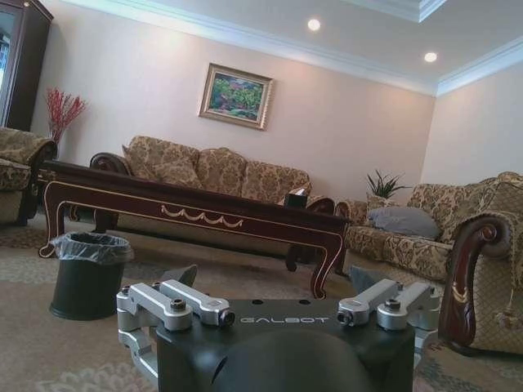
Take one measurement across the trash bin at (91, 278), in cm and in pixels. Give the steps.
Actual size ≈ 33.2 cm
Edge pixels: (90, 319), (93, 233)
Size in pixels = √((93 − 90)² + (319 − 233)²) = 86 px
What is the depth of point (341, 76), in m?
4.030
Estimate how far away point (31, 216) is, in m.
2.326
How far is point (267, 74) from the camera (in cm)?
390.1
